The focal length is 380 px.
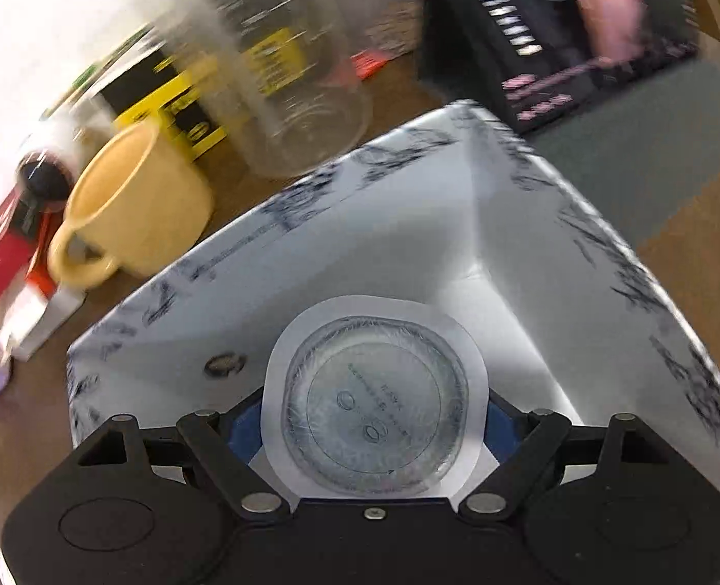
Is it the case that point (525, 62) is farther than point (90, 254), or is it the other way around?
point (90, 254)

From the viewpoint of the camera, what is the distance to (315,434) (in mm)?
119

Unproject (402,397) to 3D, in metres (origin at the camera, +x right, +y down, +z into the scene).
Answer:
(0.014, 0.035, 0.124)

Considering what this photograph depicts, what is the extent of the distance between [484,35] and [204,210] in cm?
21.6

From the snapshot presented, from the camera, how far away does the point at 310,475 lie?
111mm

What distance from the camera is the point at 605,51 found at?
195mm

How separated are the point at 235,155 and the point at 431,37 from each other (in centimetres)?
16.9

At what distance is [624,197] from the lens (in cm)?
17.2

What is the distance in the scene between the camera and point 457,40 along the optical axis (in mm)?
185

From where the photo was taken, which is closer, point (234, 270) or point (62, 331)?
point (234, 270)

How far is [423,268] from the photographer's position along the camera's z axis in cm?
15.9

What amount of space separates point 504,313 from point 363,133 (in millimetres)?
154

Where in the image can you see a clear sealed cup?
[375,408]

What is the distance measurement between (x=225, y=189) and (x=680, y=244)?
29.6cm

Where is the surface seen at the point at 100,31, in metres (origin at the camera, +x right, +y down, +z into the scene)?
(-0.239, -0.241, 0.225)

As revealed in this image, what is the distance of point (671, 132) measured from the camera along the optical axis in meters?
0.179

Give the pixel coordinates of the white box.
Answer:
[416, 228]

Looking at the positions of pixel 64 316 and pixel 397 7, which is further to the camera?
pixel 64 316

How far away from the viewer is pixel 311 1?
0.185 meters
